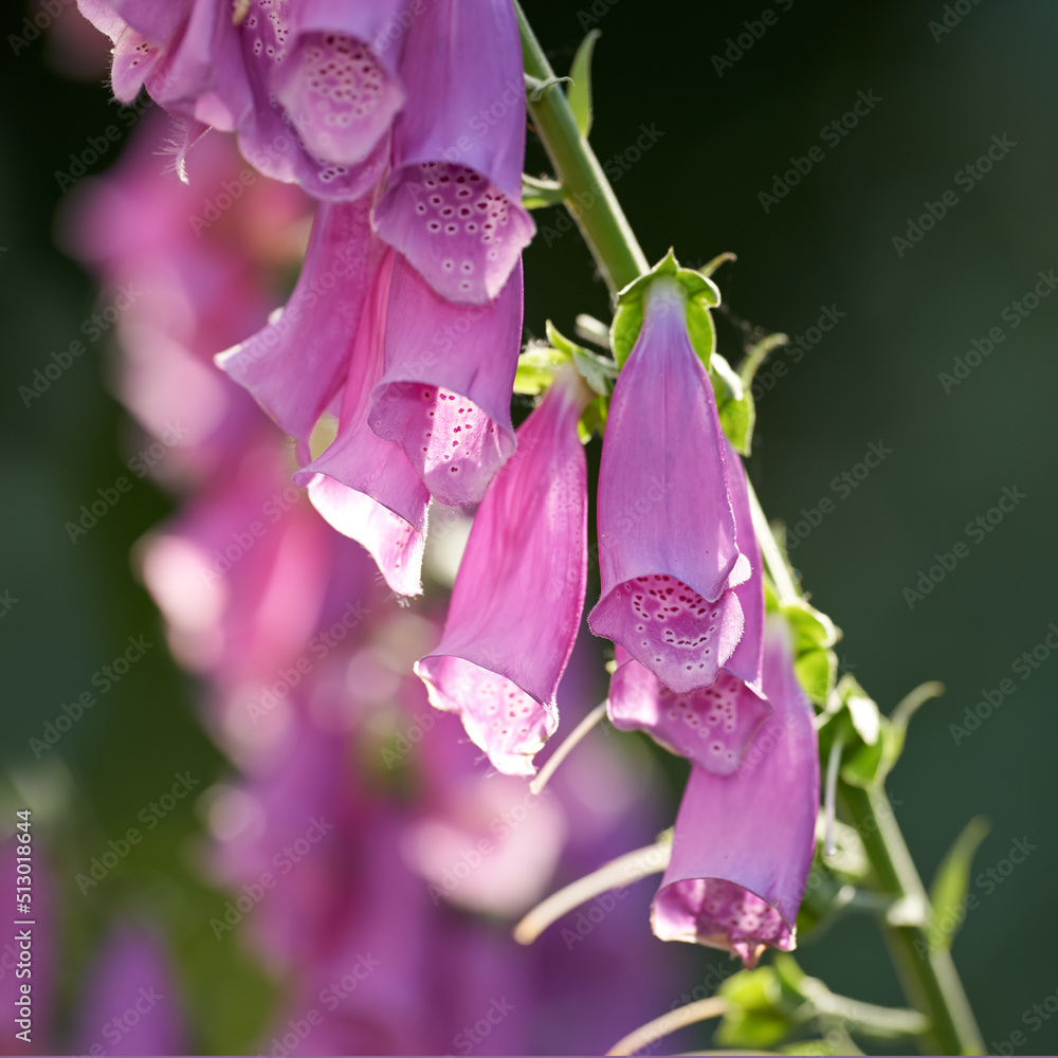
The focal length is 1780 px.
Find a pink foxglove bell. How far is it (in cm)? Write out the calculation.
Location: (517, 593)
Edge pixels: (489, 758), (571, 374)
Size in the image = √((571 − 489)² + (758 − 374)²) = 393 px
True size ≈ 4.6 cm
Depth = focal length × true size ÷ size in the image = 1780 × 4.6 ÷ 393 = 20.8 cm
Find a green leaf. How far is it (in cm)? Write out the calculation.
Location: (954, 883)
Edge pixels: (933, 948), (976, 816)
Size in the image = √((976 − 933)² + (948 − 816)²) = 139 px
True size ≈ 1.9 cm
Depth = focal length × true size ÷ size in the image = 1780 × 1.9 ÷ 139 = 24.3 cm
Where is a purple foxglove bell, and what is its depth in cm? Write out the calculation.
Location: (668, 510)
Edge pixels: (655, 281), (677, 691)
Size in the image = √((677 − 655)² + (691 − 281)²) = 411 px
True size ≈ 4.5 cm
Depth = focal length × true size ÷ size in the image = 1780 × 4.5 ÷ 411 = 19.5 cm
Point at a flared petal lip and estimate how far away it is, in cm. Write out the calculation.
Location: (471, 721)
Edge pixels: (415, 663), (537, 752)
Size in the image = √((537 − 415)² + (752 − 663)²) = 151 px
True size ≈ 1.8 cm
Depth = focal length × true size ÷ size in the image = 1780 × 1.8 ÷ 151 = 21.2 cm
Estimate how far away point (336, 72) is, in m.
0.19
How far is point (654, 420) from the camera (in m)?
0.20
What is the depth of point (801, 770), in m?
0.21
